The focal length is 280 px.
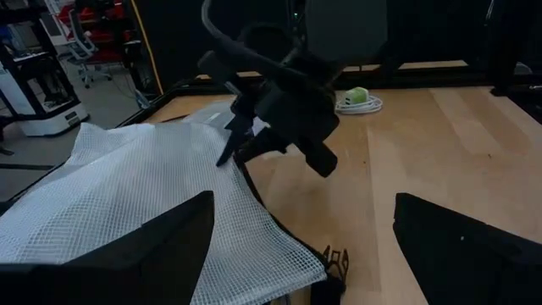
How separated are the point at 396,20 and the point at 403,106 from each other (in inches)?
11.71

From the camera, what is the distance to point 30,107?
2844 millimetres

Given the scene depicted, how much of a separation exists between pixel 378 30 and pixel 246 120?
15.0cm

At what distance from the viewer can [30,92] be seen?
2822mm

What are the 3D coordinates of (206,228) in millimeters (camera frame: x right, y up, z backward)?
(-23, -25, -95)

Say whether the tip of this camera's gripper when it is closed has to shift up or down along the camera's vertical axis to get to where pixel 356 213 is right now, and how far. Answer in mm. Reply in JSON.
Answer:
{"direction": "down", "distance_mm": 47}

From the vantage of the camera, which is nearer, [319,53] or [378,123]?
[319,53]

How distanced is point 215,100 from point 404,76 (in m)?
0.442

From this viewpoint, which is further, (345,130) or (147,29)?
(147,29)

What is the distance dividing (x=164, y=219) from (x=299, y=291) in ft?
0.647

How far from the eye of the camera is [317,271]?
20.5 cm

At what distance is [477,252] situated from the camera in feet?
0.210

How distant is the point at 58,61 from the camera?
3.011m

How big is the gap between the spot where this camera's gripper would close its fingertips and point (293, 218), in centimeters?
21.2

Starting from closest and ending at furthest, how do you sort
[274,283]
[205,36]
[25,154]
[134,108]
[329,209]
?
[274,283] < [329,209] < [205,36] < [25,154] < [134,108]

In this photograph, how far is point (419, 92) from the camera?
1.851 ft

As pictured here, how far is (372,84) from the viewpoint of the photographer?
2.000 feet

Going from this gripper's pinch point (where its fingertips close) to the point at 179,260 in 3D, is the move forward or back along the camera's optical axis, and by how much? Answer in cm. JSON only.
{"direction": "back", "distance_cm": 3.4}

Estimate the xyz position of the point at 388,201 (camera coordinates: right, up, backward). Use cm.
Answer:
(13.4, -5.4, -31.8)

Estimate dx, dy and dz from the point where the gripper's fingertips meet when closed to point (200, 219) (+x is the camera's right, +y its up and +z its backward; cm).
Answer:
(-3.4, -0.2, 2.1)

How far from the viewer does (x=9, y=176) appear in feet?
7.642

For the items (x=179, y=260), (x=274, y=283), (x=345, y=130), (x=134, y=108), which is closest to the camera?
(x=179, y=260)

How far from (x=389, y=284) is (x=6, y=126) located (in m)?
4.327

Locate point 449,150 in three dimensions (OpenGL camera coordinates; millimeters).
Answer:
(250, 6, -385)

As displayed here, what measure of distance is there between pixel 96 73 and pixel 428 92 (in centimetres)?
531.8

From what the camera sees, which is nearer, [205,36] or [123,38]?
[205,36]

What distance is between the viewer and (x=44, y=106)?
9.703 feet
